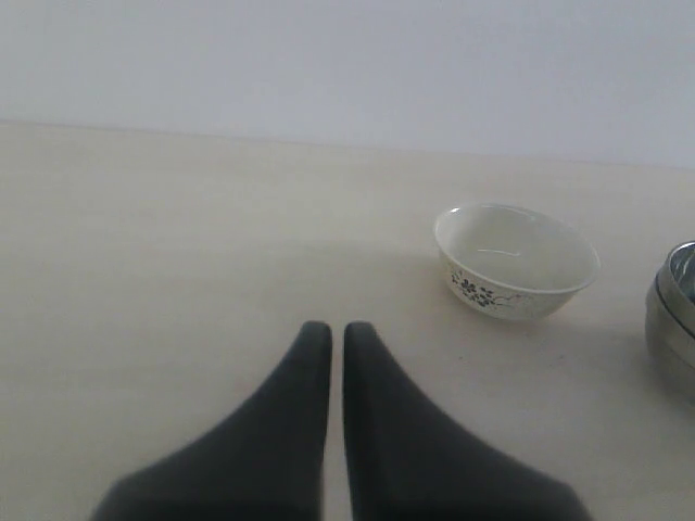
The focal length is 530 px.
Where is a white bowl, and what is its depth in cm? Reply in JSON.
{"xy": [515, 263], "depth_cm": 46.8}
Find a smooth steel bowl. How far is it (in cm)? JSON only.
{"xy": [677, 274], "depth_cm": 35.8}
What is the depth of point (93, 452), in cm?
30.5
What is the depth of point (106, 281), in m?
0.42
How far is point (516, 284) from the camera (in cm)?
44.9
